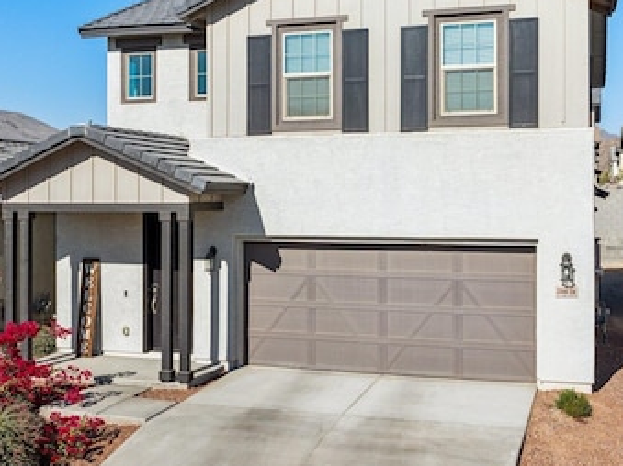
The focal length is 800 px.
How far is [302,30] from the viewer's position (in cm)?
1332

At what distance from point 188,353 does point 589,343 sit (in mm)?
6068

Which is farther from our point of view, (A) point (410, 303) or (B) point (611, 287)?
(B) point (611, 287)

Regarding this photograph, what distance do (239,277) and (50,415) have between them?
4302mm

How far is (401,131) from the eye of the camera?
12.8 meters

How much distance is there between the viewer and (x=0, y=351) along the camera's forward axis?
10529 millimetres

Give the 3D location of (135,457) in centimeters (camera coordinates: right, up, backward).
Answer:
(-209, -266, -966)

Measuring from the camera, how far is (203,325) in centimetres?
1393

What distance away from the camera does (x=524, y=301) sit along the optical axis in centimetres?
1259

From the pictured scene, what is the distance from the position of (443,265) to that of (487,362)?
168cm

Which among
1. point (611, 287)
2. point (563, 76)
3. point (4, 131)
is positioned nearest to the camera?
point (563, 76)

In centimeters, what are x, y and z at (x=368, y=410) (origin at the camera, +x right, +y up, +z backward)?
(79, -245, -1122)

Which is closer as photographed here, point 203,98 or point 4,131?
point 203,98

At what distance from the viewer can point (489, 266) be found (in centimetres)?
1275

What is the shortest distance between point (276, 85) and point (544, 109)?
4.40 m

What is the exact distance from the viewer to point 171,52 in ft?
50.7

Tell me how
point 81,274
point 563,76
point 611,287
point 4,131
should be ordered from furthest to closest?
point 4,131 → point 611,287 → point 81,274 → point 563,76

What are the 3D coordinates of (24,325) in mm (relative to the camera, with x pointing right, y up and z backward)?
(-3881, -1248, -10946)

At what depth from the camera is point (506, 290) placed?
41.6ft

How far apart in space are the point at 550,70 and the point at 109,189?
7109 millimetres

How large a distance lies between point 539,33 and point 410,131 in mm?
2453

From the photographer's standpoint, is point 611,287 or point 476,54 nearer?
point 476,54

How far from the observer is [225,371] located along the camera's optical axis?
13.4 meters
